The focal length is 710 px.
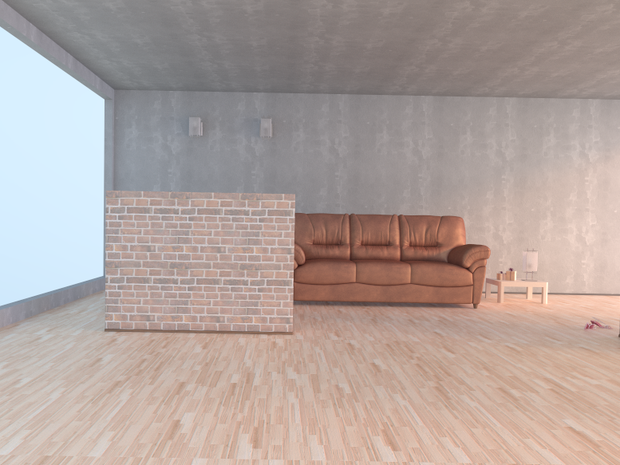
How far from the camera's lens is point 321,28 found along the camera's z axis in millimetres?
5976

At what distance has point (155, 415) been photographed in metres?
3.00

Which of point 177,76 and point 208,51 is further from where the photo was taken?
point 177,76

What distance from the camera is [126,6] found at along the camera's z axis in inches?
214

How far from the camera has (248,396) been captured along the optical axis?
3.38m

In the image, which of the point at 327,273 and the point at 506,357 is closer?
the point at 506,357

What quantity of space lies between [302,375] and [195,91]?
5777mm

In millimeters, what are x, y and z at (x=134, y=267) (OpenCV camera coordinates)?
(-1316, 263, 5253)

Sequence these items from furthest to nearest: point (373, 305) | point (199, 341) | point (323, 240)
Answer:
point (323, 240)
point (373, 305)
point (199, 341)

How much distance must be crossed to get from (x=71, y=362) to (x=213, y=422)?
1.52 meters

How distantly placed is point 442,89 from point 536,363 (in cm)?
487

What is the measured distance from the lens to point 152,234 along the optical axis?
5257 millimetres

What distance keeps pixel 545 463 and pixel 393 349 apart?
2.26 meters

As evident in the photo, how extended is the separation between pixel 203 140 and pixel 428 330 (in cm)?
439

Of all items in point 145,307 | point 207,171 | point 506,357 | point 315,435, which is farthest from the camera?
point 207,171

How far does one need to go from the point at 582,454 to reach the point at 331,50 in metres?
4.88

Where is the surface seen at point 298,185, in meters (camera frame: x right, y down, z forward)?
(-0.15, -0.59, 8.95)

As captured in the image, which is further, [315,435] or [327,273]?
[327,273]

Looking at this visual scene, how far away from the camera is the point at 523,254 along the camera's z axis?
822 cm

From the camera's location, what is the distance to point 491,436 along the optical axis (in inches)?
111

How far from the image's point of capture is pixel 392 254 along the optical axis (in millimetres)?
7839

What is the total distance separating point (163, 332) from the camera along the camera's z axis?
5.24 m

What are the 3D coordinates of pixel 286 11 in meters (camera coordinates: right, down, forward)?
(-0.18, -1.70, 5.52)
